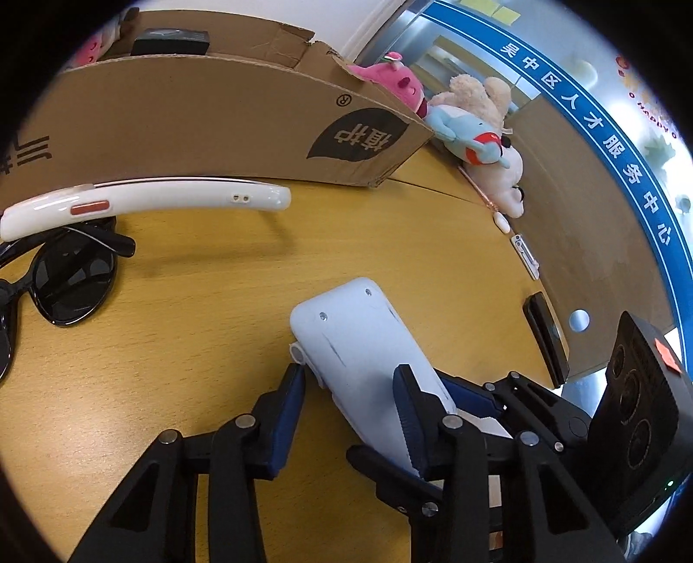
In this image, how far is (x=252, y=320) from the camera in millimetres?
125

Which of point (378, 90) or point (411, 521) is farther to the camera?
point (378, 90)

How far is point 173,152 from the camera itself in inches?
4.23

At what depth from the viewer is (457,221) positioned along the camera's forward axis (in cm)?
33.4

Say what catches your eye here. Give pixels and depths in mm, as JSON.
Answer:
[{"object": "dark phone", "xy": [546, 342], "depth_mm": 327}]

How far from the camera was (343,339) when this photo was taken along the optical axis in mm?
121

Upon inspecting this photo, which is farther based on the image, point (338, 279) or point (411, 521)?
point (338, 279)

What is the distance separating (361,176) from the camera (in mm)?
211

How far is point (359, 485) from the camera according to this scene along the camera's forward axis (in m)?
0.113

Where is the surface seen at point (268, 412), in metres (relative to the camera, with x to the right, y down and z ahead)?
(-0.027, 0.038, 0.082)

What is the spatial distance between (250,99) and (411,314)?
17.5 cm

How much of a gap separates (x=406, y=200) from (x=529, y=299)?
264mm

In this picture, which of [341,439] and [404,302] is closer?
[341,439]

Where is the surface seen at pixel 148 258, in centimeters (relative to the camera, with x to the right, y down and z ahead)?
(-10.1, -2.0, 10.5)

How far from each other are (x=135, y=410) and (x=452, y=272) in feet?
0.909

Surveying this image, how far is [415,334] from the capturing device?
0.185 metres

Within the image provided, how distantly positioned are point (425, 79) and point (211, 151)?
0.860m

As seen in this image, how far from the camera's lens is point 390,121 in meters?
0.155
